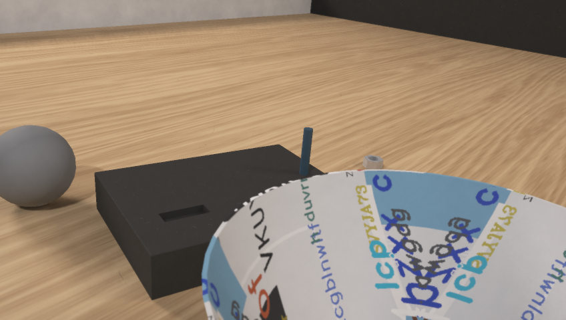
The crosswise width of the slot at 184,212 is 1.1 cm.
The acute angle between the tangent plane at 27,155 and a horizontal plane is 51°.
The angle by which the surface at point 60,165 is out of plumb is 14°.
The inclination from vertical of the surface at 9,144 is 53°.
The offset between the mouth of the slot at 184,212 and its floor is 0.5 cm.
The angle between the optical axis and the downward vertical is 67°.
